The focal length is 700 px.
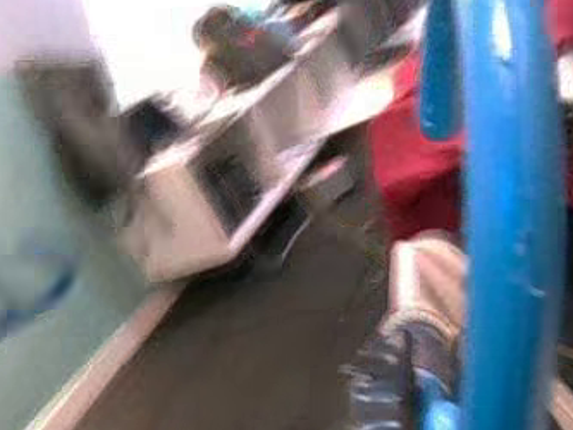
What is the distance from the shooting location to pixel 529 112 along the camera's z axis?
50 millimetres

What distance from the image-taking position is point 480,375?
53 millimetres

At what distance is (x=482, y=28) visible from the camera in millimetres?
54

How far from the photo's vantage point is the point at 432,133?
4.48 inches

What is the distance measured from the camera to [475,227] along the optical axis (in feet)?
0.170

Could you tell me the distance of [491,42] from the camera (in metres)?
0.052

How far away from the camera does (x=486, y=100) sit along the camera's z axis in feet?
0.169

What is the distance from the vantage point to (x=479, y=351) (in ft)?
0.174

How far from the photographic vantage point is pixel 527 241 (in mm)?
49
